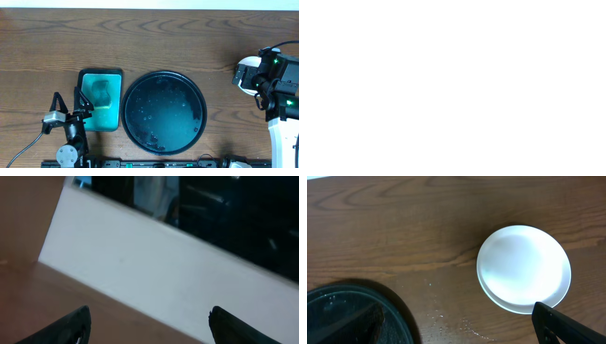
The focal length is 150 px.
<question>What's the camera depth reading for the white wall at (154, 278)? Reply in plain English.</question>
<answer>The white wall at (154, 278) sits about 0.624 m away.</answer>
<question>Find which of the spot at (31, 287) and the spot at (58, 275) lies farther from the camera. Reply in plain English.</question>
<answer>I think the spot at (58, 275).</answer>
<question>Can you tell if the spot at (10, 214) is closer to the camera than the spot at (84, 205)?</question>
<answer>yes</answer>
